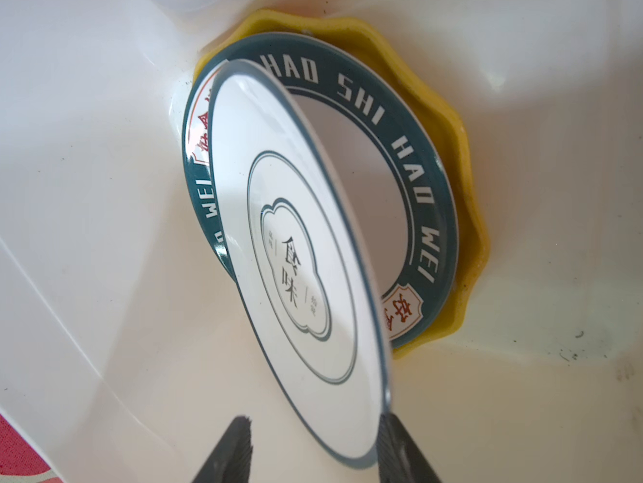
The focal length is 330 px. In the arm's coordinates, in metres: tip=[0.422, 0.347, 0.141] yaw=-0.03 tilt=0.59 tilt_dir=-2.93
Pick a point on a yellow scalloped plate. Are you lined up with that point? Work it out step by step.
Yellow scalloped plate: at (463, 171)
Going straight down, the gripper lands at: (348, 377)
Error right in the picture ≈ 0.009 m
Error up in the picture ≈ 0.045 m
Picture right, in the arm's axes = (cos(yaw), sin(yaw)) = (cos(-0.03), sin(-0.03)) = (1.000, -0.030)
Picture up, in the arm's axes = (-sin(yaw), cos(yaw)) = (0.030, 1.000)
Move = error right × picture right + error up × picture up = 0.009 × (1.000, -0.030) + 0.045 × (0.030, 1.000) = (0.010, 0.045) m
Goal = tip + move = (0.422, 0.347) + (0.010, 0.045) = (0.432, 0.392) m
Length of the move = √(0.010² + 0.045²) = 0.046 m
Lined up (within 0.02 m)? 0.046 ≥ 0.02, so no
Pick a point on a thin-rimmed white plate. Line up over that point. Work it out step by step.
Thin-rimmed white plate: at (296, 273)
Going straight down, the gripper lands at: (348, 377)
Error right in the picture ≈ -0.033 m
Error up in the picture ≈ 0.016 m
Picture right, in the arm's axes = (cos(yaw), sin(yaw)) = (cos(-0.03), sin(-0.03)) = (1.000, -0.030)
Picture up, in the arm's axes = (-sin(yaw), cos(yaw)) = (0.030, 1.000)
Move = error right × picture right + error up × picture up = -0.033 × (1.000, -0.030) + 0.016 × (0.030, 1.000) = (-0.033, 0.017) m
Goal = tip + move = (0.422, 0.347) + (-0.033, 0.017) = (0.389, 0.364) m
Length of the move = √((-0.033)² + 0.017²) = 0.037 m
Lined up before moving (within 0.02 m)? 0.037 ≥ 0.02, so no
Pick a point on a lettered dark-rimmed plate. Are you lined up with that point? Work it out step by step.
Lettered dark-rimmed plate: at (421, 186)
Going straight down, the gripper lands at: (348, 377)
Error right in the picture ≈ -0.003 m
Error up in the picture ≈ 0.041 m
Picture right, in the arm's axes = (cos(yaw), sin(yaw)) = (cos(-0.03), sin(-0.03)) = (1.000, -0.030)
Picture up, in the arm's axes = (-sin(yaw), cos(yaw)) = (0.030, 1.000)
Move = error right × picture right + error up × picture up = -0.003 × (1.000, -0.030) + 0.041 × (0.030, 1.000) = (-0.002, 0.041) m
Goal = tip + move = (0.422, 0.347) + (-0.002, 0.041) = (0.420, 0.388) m
Length of the move = √((-0.002)² + 0.041²) = 0.041 m
Lined up (within 0.02 m)? 0.041 ≥ 0.02, so no
